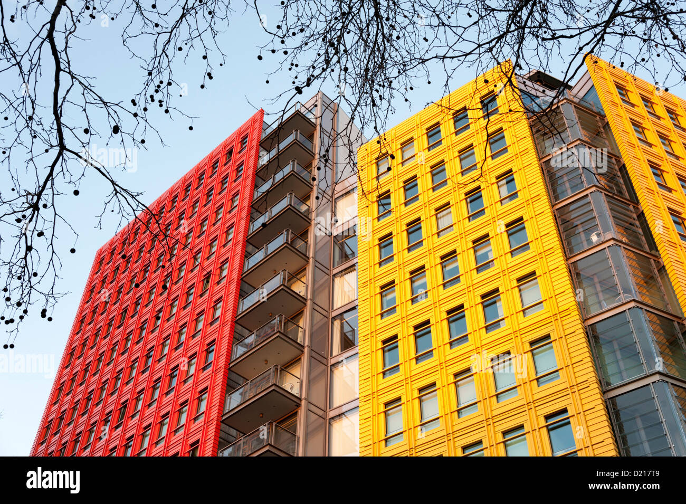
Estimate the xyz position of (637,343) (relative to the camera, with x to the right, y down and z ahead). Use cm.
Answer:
(824, 255, 1952)

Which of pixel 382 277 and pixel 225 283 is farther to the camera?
pixel 225 283

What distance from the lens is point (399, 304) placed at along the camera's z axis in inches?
1055

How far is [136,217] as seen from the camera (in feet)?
20.5

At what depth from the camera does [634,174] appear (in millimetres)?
25047

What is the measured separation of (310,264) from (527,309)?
12.4 meters

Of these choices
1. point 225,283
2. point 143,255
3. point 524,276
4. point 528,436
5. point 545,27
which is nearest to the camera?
point 545,27

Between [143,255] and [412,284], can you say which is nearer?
[412,284]

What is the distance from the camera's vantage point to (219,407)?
28.7m

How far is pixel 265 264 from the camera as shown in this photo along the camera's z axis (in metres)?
33.2

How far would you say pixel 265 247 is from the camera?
33.6 meters

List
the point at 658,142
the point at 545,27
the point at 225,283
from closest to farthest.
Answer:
the point at 545,27 → the point at 658,142 → the point at 225,283

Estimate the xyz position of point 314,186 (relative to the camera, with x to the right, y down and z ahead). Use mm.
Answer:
(-1477, -3389, 35844)

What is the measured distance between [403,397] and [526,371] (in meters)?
4.64

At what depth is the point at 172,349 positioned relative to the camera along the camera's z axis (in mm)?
35406

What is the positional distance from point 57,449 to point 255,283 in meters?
15.9

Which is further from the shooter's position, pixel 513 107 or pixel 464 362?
pixel 513 107

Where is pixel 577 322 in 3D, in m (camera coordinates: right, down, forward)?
(7.01, 2.11, 20.84)

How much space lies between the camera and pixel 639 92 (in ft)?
102

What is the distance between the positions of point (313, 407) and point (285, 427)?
4.61ft

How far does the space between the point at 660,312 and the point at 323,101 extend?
1005 inches

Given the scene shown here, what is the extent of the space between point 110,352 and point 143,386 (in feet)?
23.1

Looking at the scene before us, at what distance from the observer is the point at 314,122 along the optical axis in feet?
133
